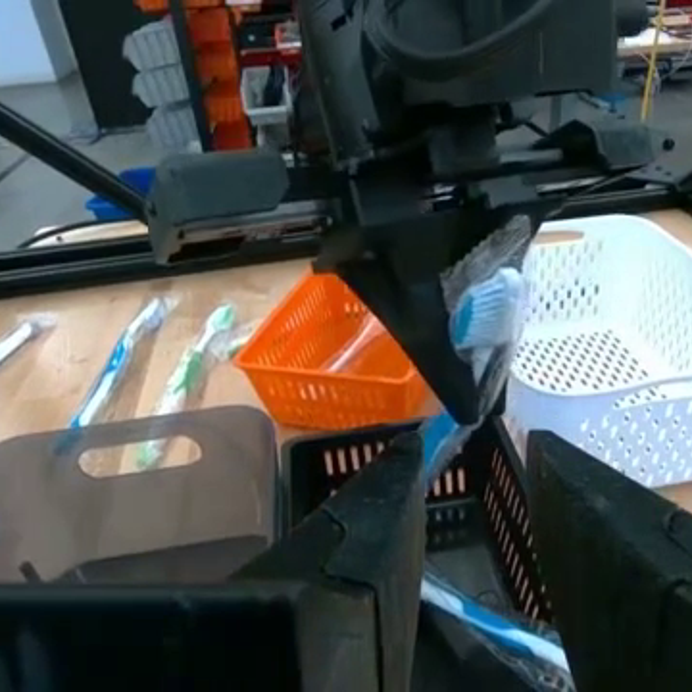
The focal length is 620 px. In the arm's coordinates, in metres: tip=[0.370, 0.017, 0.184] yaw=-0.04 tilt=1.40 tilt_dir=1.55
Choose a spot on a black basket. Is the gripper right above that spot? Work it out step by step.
Black basket: pixel (479, 539)
Going straight down, the gripper lands: below the image
Gap right in the image ≈ 0.007 m
Gap up in the image ≈ 0.142 m
Image right, in the arm's axes = (cos(yaw), sin(yaw)) = (cos(-0.04), sin(-0.04)) = (0.999, -0.040)
Image up, in the arm's axes = (-sin(yaw), cos(yaw)) = (0.040, 0.999)
Move = gap right · image right + gap up · image up = 0.007 · (0.999, -0.040) + 0.142 · (0.040, 0.999) = (0.013, 0.142) m
Target = tip + move = (0.370, 0.017) + (0.013, 0.142) = (0.383, 0.159) m
Distance to move = √(0.013² + 0.142²) = 0.143 m
Lined up (within 0.02 m)? 0.143 ≥ 0.02, so no
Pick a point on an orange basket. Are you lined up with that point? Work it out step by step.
Orange basket: pixel (368, 395)
Going straight down, the gripper lands: below the image
Gap right in the image ≈ -0.050 m
Gap up in the image ≈ 0.215 m
Image right, in the arm's axes = (cos(yaw), sin(yaw)) = (cos(-0.04), sin(-0.04)) = (0.999, -0.040)
Image up, in the arm's axes = (-sin(yaw), cos(yaw)) = (0.040, 0.999)
Move = gap right · image right + gap up · image up = -0.050 · (0.999, -0.040) + 0.215 · (0.040, 0.999) = (-0.041, 0.217) m
Target = tip + move = (0.370, 0.017) + (-0.041, 0.217) = (0.329, 0.234) m
Distance to move = √((-0.041)² + 0.217²) = 0.221 m
Lined up (within 0.02 m)? 0.221 ≥ 0.02, so no
